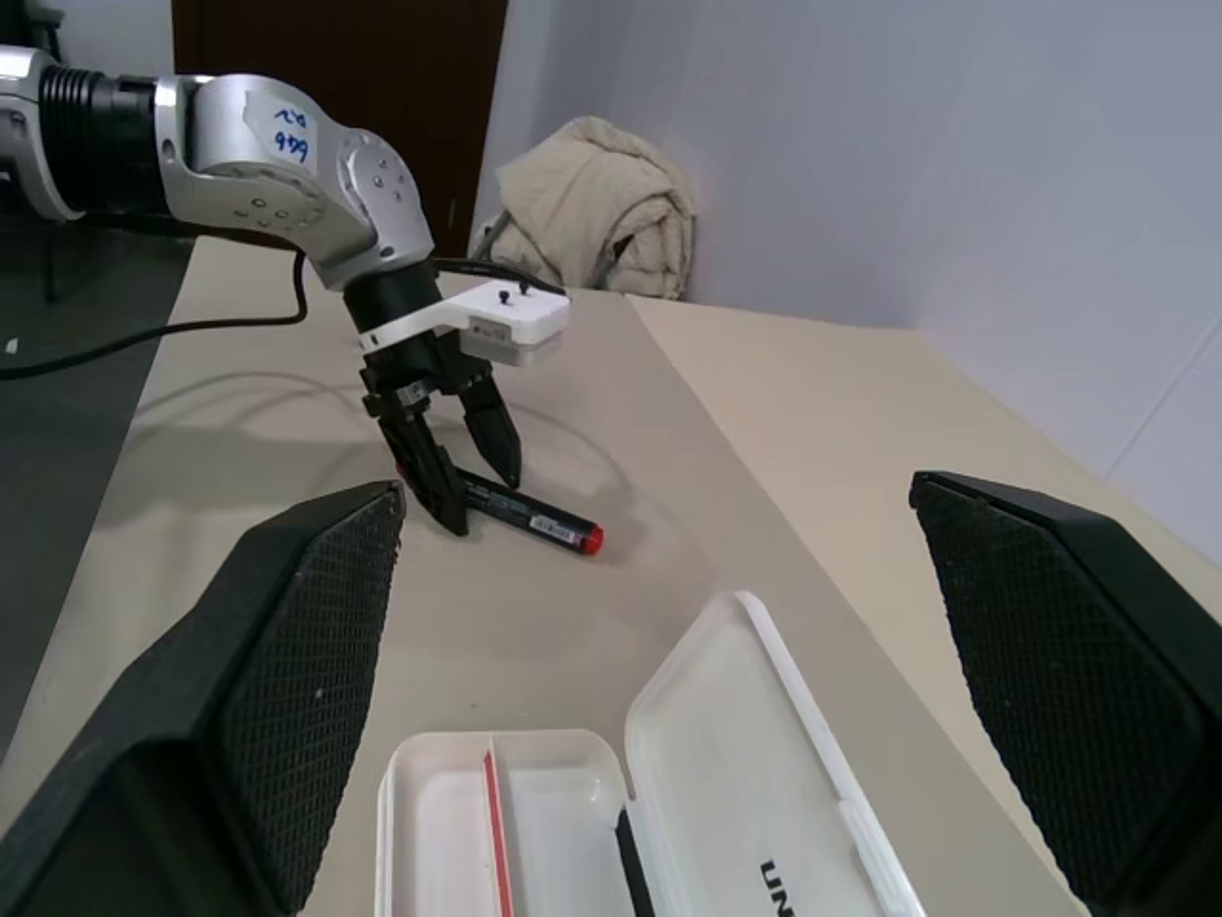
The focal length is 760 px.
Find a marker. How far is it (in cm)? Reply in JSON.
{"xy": [520, 511], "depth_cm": 40.3}
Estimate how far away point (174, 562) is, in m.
0.33
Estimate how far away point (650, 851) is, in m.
0.26
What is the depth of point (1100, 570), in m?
0.07
